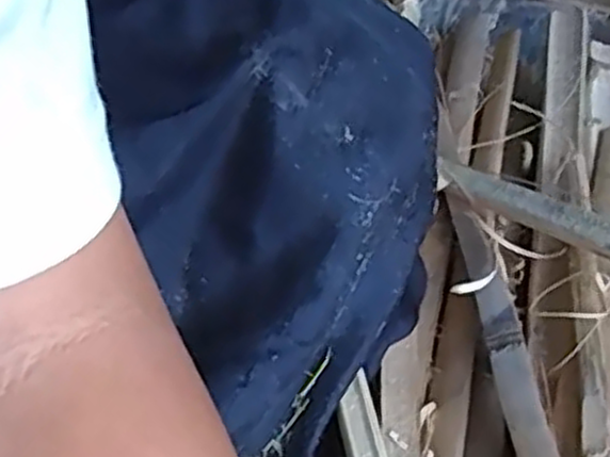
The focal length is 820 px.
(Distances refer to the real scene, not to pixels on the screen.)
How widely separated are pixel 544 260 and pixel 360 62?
16.6 cm

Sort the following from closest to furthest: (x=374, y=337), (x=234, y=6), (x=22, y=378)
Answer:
(x=22, y=378) < (x=234, y=6) < (x=374, y=337)

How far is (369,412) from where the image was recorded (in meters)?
0.390

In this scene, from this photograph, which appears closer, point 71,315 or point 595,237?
point 71,315

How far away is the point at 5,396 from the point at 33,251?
3.2cm

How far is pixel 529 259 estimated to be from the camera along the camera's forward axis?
18.61 inches

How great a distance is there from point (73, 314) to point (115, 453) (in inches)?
1.28

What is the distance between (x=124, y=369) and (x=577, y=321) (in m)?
0.295

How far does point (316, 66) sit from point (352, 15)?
0.043 metres

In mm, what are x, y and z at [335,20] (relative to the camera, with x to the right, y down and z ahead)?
(15, -98, 393)

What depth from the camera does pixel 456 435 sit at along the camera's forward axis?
0.400 metres

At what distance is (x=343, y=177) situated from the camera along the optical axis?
0.373 m

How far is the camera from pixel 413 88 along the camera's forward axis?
0.421m

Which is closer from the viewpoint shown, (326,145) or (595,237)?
(326,145)

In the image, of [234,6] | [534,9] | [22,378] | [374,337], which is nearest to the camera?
[22,378]

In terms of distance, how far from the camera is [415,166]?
0.408 metres

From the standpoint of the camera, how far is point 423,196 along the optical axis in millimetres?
419

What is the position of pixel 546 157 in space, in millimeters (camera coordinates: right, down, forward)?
(164, -48, 557)

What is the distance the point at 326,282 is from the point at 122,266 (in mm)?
170

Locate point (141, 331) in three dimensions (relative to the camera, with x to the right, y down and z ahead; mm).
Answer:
(-38, 24, 192)

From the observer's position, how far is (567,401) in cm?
38.8

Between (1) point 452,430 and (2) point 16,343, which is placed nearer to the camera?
(2) point 16,343

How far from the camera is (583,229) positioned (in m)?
0.440
